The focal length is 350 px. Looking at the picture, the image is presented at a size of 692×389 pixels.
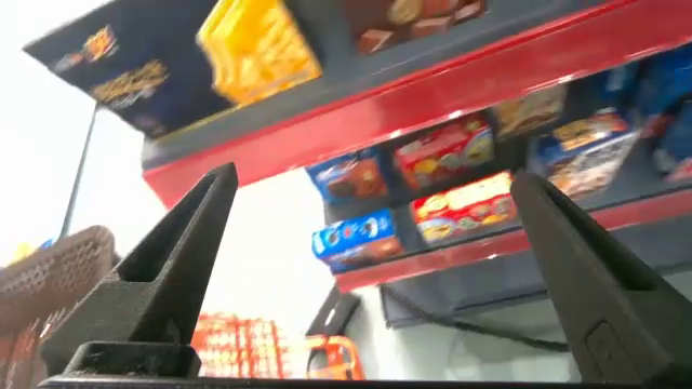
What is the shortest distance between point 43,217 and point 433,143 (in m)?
2.233

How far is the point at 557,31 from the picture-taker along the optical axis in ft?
0.703

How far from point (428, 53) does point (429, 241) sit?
39.1 centimetres

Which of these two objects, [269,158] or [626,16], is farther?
[269,158]

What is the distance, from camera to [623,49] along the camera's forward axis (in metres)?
0.220

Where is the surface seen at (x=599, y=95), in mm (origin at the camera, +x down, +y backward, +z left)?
(-151, -515, -371)

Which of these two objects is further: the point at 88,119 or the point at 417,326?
the point at 88,119

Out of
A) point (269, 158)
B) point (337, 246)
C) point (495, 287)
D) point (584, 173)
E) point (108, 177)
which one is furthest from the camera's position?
point (108, 177)

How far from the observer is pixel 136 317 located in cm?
7.0

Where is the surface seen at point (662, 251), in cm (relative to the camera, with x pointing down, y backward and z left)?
(11.1, -74.3, -66.8)

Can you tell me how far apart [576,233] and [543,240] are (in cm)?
1.3

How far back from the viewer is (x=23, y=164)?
2.005 m

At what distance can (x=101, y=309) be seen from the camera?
0.071 metres

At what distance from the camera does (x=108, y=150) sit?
1.960 m

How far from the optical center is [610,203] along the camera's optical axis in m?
0.503

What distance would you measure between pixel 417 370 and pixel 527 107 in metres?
0.716

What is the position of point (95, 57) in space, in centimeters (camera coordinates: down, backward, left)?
(-9.3, -23.1, 16.5)

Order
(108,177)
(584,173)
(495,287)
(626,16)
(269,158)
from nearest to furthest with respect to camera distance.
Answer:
1. (626,16)
2. (269,158)
3. (584,173)
4. (495,287)
5. (108,177)

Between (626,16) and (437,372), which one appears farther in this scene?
(437,372)

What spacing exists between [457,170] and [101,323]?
0.586 meters

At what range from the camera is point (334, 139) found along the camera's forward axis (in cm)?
27.2

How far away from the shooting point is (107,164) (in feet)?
6.291

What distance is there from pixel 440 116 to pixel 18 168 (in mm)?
2596
